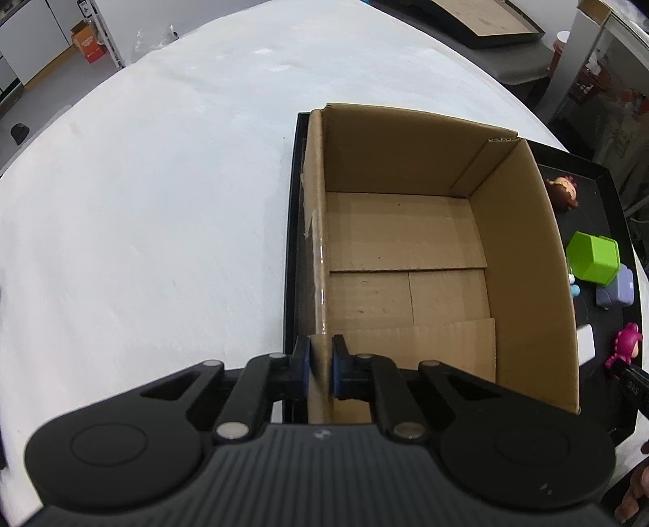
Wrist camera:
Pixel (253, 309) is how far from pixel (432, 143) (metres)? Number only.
0.173
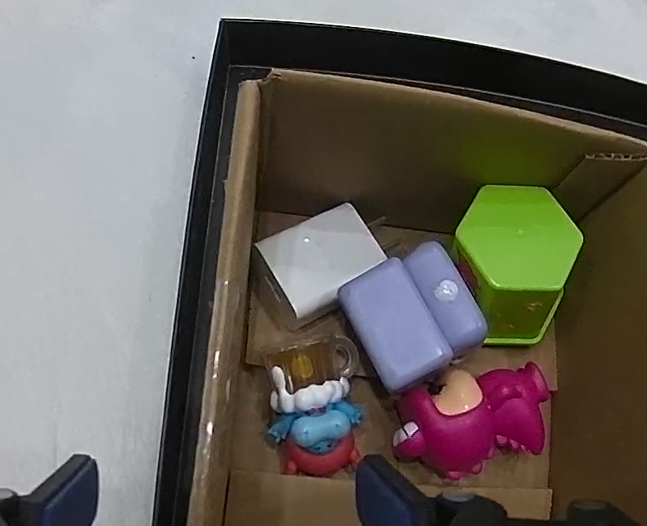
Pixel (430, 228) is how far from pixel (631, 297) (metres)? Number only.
0.093
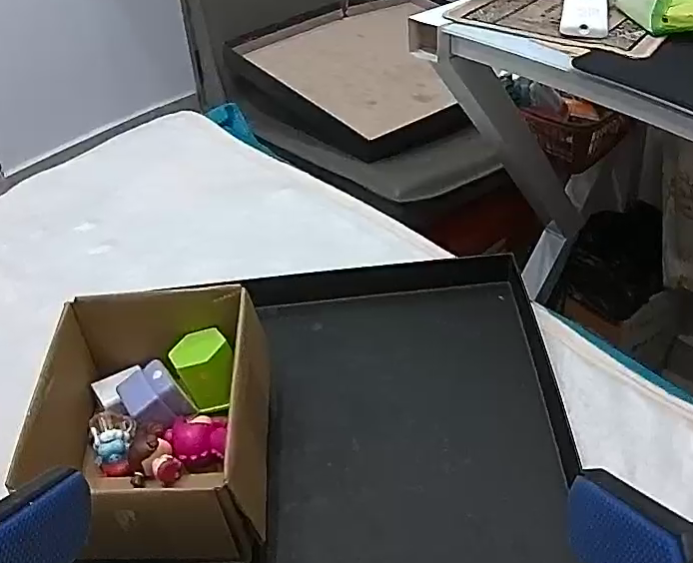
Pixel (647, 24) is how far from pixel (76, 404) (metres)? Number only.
0.572
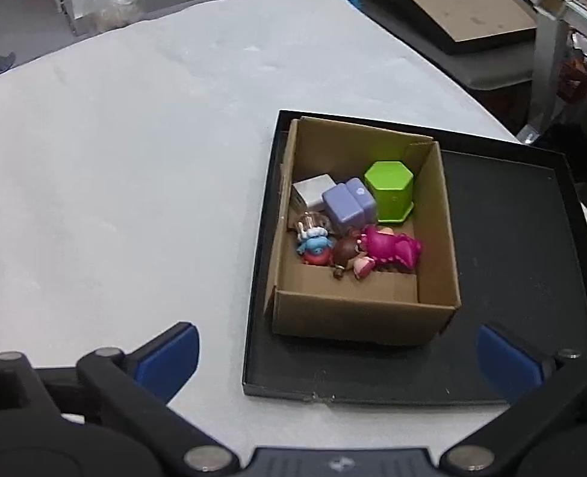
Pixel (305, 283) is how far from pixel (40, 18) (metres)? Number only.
1.754
